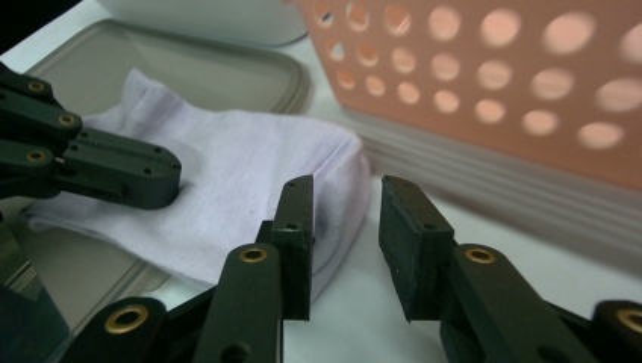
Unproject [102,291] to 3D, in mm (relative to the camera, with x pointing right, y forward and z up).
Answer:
(-95, 143, -48)

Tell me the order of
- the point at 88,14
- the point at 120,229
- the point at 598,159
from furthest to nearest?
the point at 88,14
the point at 120,229
the point at 598,159

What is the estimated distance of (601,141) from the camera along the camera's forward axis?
9.4cm

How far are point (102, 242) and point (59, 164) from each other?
0.170 feet

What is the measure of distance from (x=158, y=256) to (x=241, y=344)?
8.6cm

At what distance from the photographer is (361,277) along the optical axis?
114 mm

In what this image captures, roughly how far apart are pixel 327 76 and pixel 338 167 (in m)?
0.059

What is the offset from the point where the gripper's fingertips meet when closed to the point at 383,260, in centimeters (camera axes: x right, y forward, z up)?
(1.4, 0.3, -1.9)

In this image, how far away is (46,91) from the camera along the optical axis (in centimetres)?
13.9

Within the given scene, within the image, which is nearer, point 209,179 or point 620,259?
point 620,259

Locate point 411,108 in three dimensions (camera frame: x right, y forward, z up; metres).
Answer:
(0.037, 0.132, 0.030)

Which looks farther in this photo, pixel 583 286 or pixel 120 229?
pixel 120 229

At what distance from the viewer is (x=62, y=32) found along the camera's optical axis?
1.224ft

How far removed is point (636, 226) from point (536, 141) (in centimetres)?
3.7

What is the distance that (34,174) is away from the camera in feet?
0.378

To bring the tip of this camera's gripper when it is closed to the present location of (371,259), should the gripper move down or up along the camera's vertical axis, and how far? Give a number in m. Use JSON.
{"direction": "down", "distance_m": 0.019}

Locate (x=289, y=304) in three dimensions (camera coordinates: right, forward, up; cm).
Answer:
(-0.7, 7.4, -2.8)

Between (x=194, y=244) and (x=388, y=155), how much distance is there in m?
0.085

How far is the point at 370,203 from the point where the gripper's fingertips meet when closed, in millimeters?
9

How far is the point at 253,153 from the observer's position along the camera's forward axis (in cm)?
14.4

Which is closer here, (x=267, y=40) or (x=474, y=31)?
(x=474, y=31)

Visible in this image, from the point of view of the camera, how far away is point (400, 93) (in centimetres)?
12.8

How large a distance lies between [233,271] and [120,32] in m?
0.347

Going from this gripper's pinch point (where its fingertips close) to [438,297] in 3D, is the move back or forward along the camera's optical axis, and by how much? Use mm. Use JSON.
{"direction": "back", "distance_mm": 36}

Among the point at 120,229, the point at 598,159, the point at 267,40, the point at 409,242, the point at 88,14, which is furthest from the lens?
the point at 88,14

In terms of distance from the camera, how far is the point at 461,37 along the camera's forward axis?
93 mm

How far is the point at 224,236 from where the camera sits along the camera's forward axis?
0.389 ft
